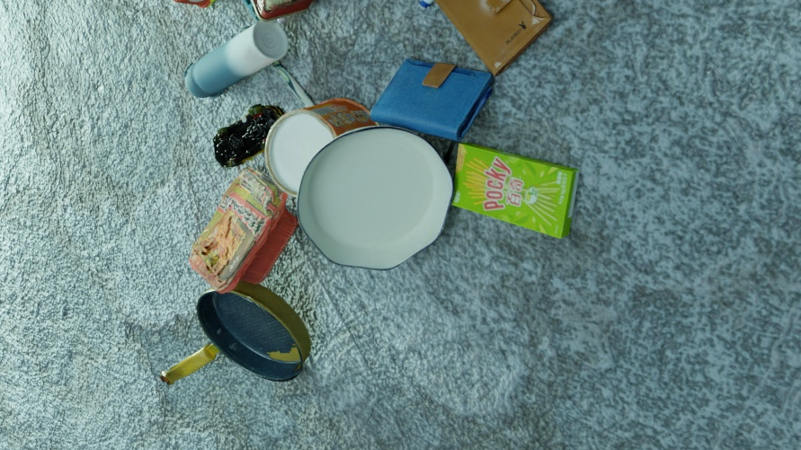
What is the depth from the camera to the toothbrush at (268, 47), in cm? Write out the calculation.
Opposite edges: (265, 21), (303, 105)
Actual size across the view ~ 14.2 cm
Apparent size = sqrt((303 - 265)**2 + (105 - 21)**2) = 92 px
Focal length ~ 820 px
Depth = focal length * actual size / apparent size = 820 * 14.2 / 92 = 126.6 cm
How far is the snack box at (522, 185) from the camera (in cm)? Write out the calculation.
Opposite edges: (454, 175), (574, 204)
Actual size across the view ~ 15.5 cm
Apparent size = sqrt((574 - 454)**2 + (204 - 175)**2) = 123 px
Depth = focal length * actual size / apparent size = 820 * 15.5 / 123 = 103.3 cm
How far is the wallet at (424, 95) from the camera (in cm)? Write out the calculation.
Opposite edges: (386, 86), (481, 109)
Actual size across the view ~ 12.5 cm
Apparent size = sqrt((481 - 386)**2 + (109 - 86)**2) = 98 px
Depth = focal length * actual size / apparent size = 820 * 12.5 / 98 = 104.6 cm
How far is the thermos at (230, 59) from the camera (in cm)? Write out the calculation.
Opposite edges: (186, 87), (284, 32)
Actual size across the view ~ 17.5 cm
Apparent size = sqrt((284 - 186)**2 + (87 - 32)**2) = 112 px
Depth = focal length * actual size / apparent size = 820 * 17.5 / 112 = 128.1 cm
